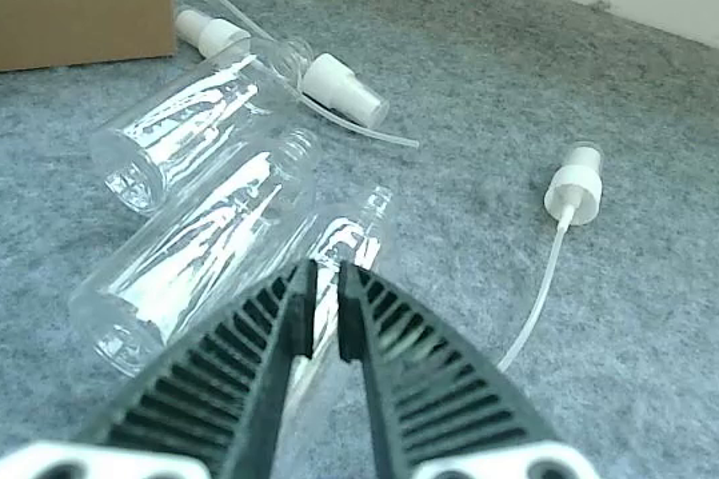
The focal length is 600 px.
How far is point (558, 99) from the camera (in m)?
0.336
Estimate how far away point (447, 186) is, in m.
0.275
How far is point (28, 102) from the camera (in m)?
0.271
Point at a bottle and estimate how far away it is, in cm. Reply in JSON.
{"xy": [183, 263], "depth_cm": 19.8}
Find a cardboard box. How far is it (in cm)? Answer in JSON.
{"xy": [26, 6], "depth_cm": 25.7}
